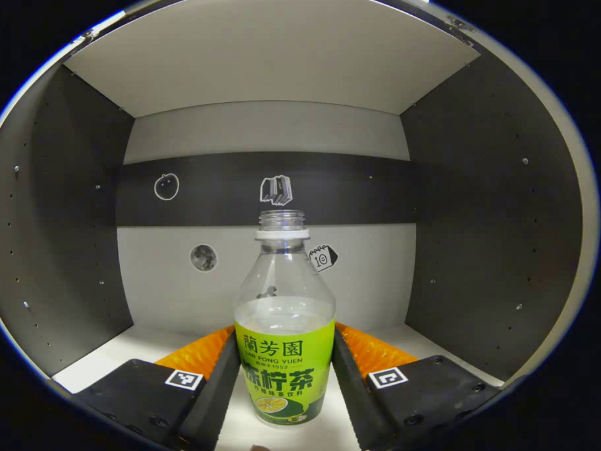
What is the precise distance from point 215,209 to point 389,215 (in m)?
0.275

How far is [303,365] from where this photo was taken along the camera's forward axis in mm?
96

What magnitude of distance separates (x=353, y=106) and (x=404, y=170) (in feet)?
0.537

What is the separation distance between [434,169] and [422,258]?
169 millimetres

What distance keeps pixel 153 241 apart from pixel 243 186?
177 mm

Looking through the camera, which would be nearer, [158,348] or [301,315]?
[301,315]

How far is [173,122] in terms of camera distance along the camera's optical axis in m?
0.275

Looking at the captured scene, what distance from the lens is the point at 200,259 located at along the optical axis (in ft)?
0.941

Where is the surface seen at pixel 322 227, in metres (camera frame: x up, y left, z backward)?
(-0.003, -0.032, -0.311)

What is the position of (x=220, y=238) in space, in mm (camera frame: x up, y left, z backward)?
(-21, 116, -291)

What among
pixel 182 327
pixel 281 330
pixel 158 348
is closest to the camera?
pixel 281 330

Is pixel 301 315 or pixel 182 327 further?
pixel 182 327

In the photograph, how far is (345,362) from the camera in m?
0.089

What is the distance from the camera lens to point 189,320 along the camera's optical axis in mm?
284

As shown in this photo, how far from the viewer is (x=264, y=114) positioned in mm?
300

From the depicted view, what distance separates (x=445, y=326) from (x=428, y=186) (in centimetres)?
25.3

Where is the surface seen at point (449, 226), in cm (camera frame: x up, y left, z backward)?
(-0.1, -21.9, -25.4)

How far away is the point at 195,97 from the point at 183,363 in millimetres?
392

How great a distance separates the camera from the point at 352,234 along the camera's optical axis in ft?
1.048

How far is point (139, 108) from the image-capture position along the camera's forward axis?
23.8 cm

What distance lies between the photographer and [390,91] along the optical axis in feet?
0.860

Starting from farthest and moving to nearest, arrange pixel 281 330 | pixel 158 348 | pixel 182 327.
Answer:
pixel 182 327 → pixel 158 348 → pixel 281 330

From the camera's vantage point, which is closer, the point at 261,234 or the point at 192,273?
the point at 261,234
